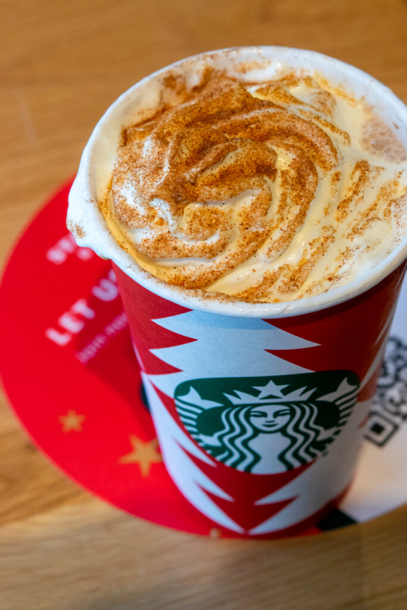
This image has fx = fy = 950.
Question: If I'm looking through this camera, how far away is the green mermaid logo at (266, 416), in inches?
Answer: 10.9 inches

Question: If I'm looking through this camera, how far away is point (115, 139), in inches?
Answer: 10.9 inches

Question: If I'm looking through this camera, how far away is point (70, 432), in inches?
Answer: 14.3 inches

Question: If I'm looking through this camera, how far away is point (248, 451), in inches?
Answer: 11.7 inches

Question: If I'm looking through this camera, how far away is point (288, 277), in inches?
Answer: 9.9 inches

